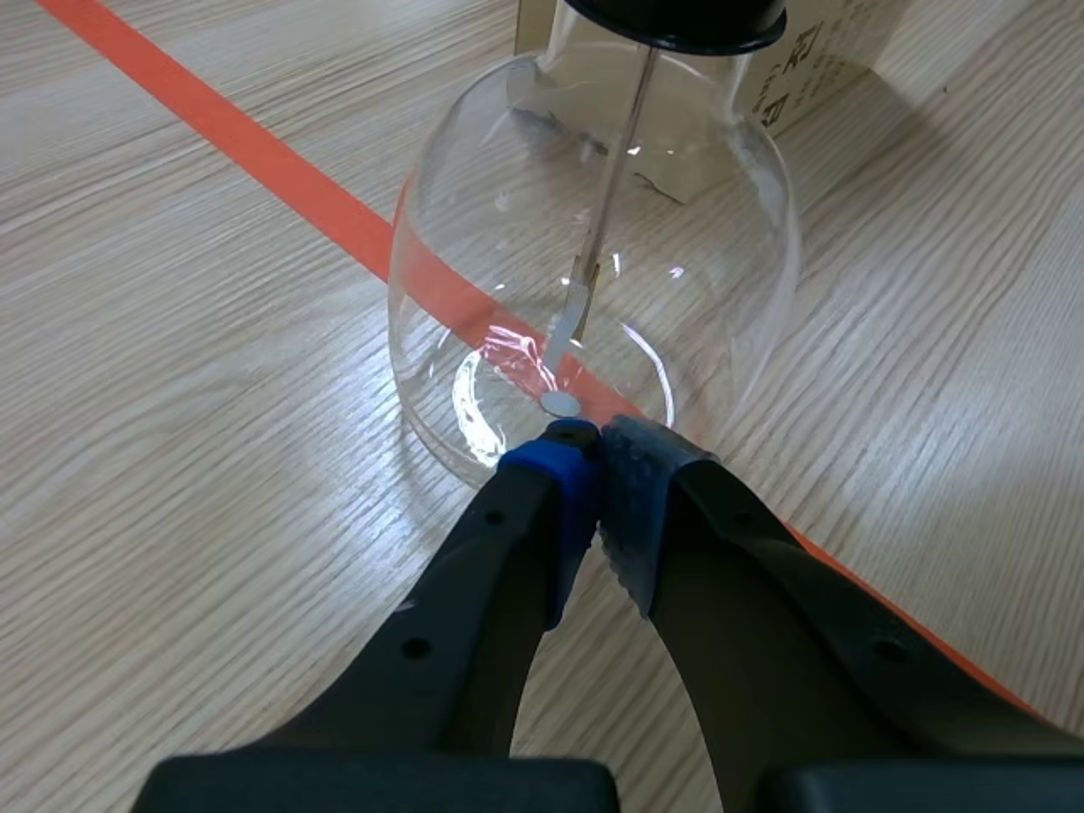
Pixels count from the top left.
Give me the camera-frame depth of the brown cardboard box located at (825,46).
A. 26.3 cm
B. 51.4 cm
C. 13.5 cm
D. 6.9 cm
A. 26.3 cm
